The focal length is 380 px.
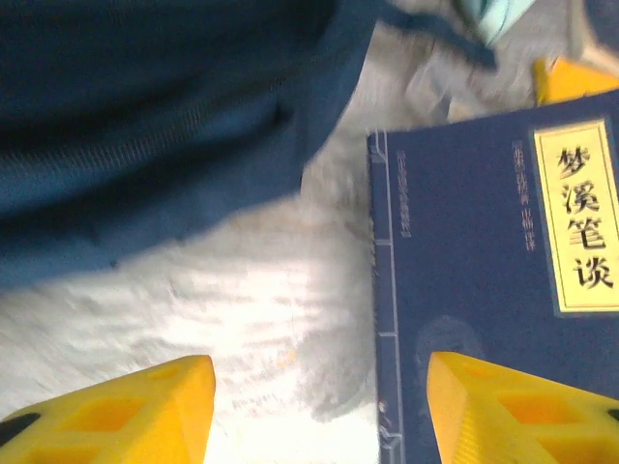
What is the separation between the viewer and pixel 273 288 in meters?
0.220

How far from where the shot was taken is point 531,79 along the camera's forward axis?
13.33 inches

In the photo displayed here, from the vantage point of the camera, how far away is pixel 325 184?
0.244 metres

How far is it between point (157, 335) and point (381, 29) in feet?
0.848

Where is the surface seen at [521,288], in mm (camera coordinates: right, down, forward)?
(97, 26, 170)

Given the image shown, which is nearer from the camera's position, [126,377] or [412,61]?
[126,377]

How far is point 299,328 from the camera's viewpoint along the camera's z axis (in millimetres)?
224

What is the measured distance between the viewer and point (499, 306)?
17.2 centimetres

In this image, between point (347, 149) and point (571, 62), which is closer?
point (347, 149)

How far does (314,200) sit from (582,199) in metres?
0.138

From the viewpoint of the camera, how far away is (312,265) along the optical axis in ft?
0.764

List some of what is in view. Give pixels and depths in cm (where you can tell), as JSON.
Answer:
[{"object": "navy book", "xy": [474, 290], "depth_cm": 17.8}, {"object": "backpack", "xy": [145, 116]}]

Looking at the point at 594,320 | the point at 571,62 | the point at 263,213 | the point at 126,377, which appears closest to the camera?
the point at 126,377

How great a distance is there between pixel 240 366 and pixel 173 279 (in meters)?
0.059

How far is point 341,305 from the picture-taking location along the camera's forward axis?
23.8 cm

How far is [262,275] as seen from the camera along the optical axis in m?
0.218

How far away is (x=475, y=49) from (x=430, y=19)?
0.047 metres

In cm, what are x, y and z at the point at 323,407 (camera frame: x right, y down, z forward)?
(1.0, 10.4, 22.5)
